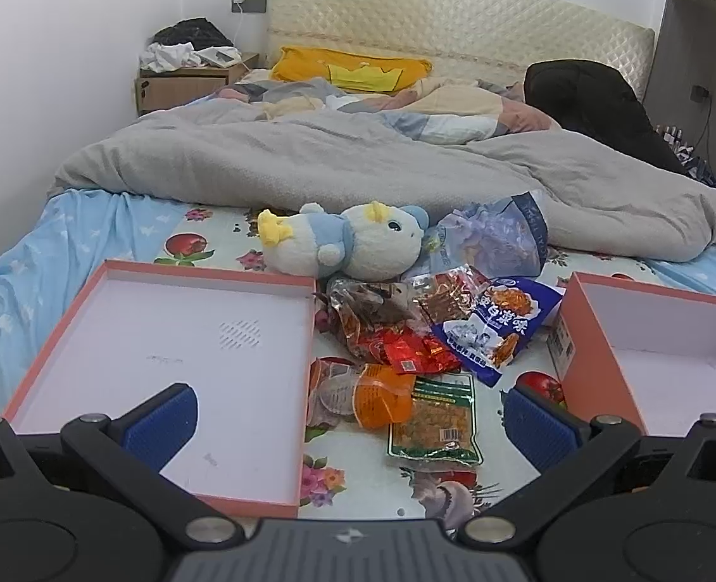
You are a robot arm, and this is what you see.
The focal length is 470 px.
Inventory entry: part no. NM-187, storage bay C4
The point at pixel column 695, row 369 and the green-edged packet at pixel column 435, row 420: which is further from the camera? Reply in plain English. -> Of the point at pixel column 695, row 369 and the green-edged packet at pixel column 435, row 420, the more distant from the viewpoint is the point at pixel column 695, row 369.
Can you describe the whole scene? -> A bedroom is seen from the foot of a bed with a padded headboard and rumpled bedding pushed towards the back. Several plastic packets and a soft toy sit on a floral surface, with a shallow open box on the left and another open box on the right. Black gripper arms with blue pads reach in from the bottom of the view.
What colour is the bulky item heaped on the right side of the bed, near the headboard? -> It is black.
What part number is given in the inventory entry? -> The part number is NM-187.
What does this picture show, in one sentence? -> It shows a bed with packaged items and a plush toy lying between two open boxes, with dark gripper parts in the foreground.
